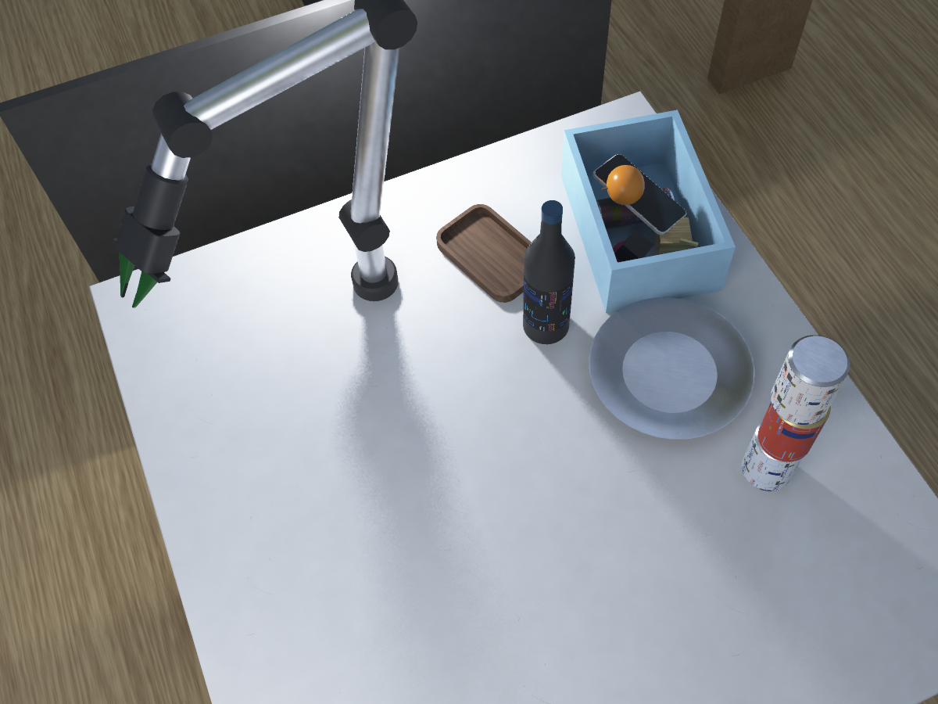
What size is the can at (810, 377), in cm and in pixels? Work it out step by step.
Actual size ≈ 12.3 cm
Edges: (788, 421), (830, 338)
Apparent size = √((830 − 788)² + (421 − 338)²) = 93 px
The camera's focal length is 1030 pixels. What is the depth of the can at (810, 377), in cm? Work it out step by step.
Distance = focal length × actual size ÷ apparent size = 1030 × 12.3 ÷ 93 = 136.2 cm
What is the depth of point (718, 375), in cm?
162.8
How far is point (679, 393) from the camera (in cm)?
161.5
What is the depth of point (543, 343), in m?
1.671
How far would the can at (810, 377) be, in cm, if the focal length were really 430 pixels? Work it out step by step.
Distance = focal length × actual size ÷ apparent size = 430 × 12.3 ÷ 93 = 56.9 cm
